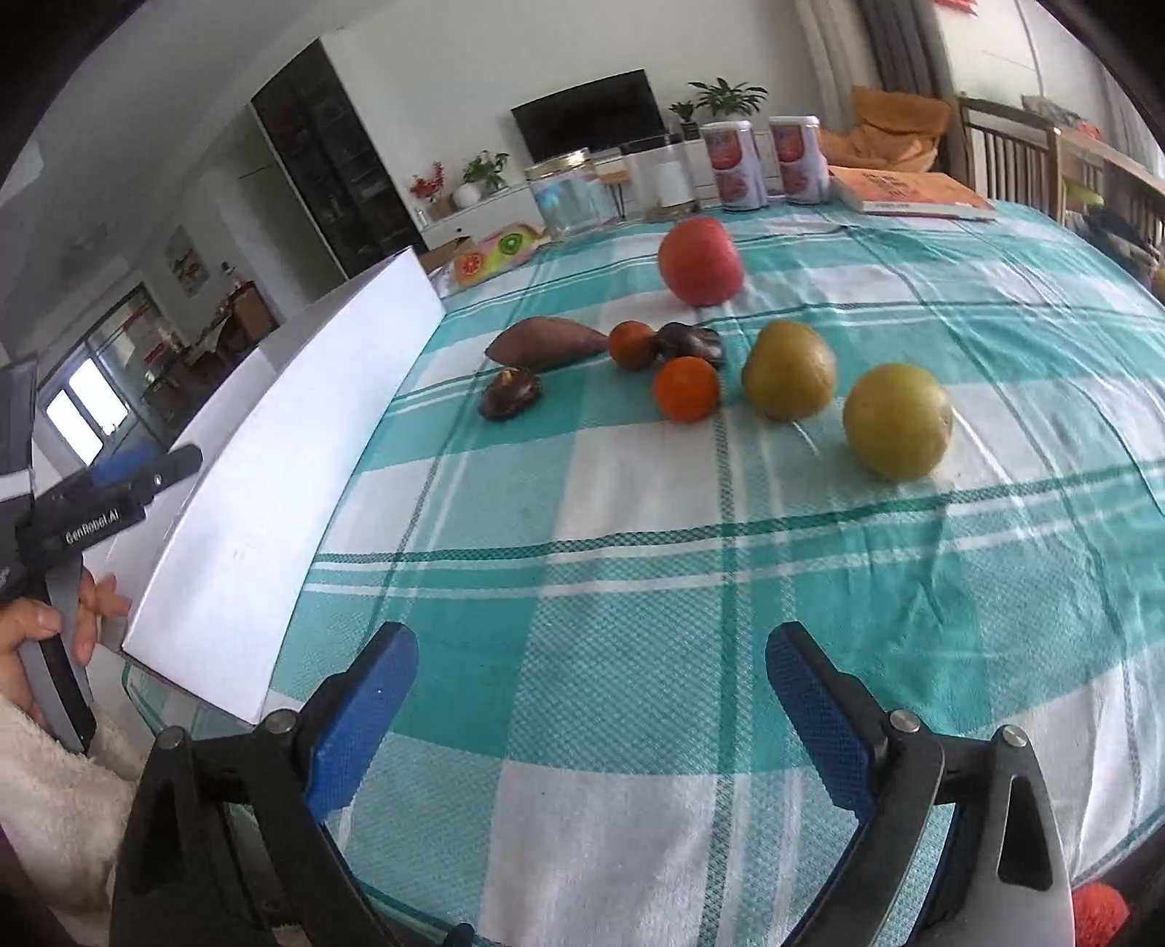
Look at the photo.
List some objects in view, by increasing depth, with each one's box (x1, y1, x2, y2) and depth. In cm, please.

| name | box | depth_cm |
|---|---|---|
| yellow-green round fruit | [842, 363, 953, 481] | 14.0 |
| yellow-green round fruit | [742, 320, 836, 421] | 18.2 |
| white box | [102, 251, 444, 723] | 18.6 |
| small orange fruit | [653, 356, 719, 423] | 21.7 |
| dark brown mushroom | [655, 322, 723, 367] | 23.3 |
| small orange fruit | [608, 321, 656, 371] | 25.6 |
| red apple | [657, 217, 745, 307] | 26.7 |
| dark brown mushroom | [478, 367, 542, 420] | 27.7 |
| brown sweet potato | [485, 316, 607, 372] | 29.7 |
| red and white canister | [768, 116, 831, 204] | 38.1 |
| red and white canister | [700, 119, 768, 212] | 40.3 |
| clear glass jar | [625, 136, 700, 221] | 45.3 |
| clear glass jar | [526, 149, 618, 240] | 47.3 |
| green potted plant | [463, 150, 510, 196] | 229.4 |

